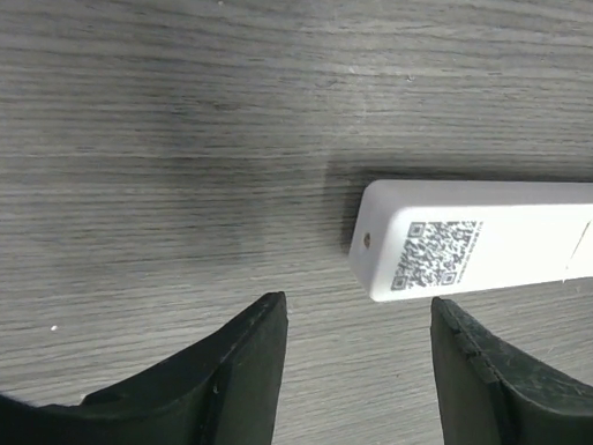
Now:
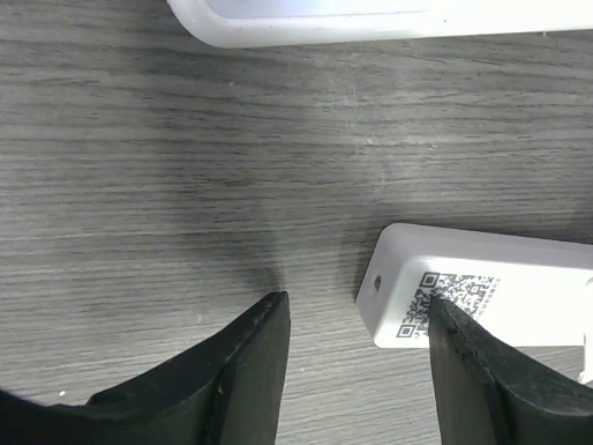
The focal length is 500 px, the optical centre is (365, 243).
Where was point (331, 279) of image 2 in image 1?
[317, 213]
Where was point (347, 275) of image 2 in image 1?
[333, 210]
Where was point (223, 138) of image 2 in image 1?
[212, 58]
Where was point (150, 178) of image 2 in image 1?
[142, 97]
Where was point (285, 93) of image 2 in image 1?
[271, 15]
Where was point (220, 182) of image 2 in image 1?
[210, 104]
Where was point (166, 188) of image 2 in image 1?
[158, 109]
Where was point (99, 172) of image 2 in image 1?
[94, 89]
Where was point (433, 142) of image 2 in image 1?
[410, 74]
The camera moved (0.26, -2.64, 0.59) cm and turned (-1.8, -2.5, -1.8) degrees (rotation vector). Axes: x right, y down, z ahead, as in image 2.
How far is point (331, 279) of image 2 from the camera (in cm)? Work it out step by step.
Match in image 1: (317, 213)
Lens distortion: small
With the camera's turn undone = (317, 213) rotated by (1.8, 2.5, 1.8) degrees = (340, 196)
Shift in y = 196 - 279 = -83 px
Pixels from centre = 196 - 243 = -47 px
Depth = (focal length * move down - pixels from centre * move ahead) / shift = (500 * (-2.64) - (-47) * 0.59) / (-83) = (-1320 - (-27.73)) / (-83) = -1292.27 / (-83) = 15.6 cm
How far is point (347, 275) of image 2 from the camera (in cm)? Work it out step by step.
Match in image 1: (333, 210)
Lens distortion: small
With the camera's turn undone = (333, 210) rotated by (1.8, 2.5, 1.8) degrees = (356, 194)
Shift in y = 194 - 275 = -81 px
Pixels from centre = 194 - 243 = -49 px
Depth = (focal length * move down - pixels from centre * move ahead) / shift = (500 * (-2.64) - (-49) * 0.59) / (-81) = (-1320 - (-28.91)) / (-81) = -1291.09 / (-81) = 15.9 cm
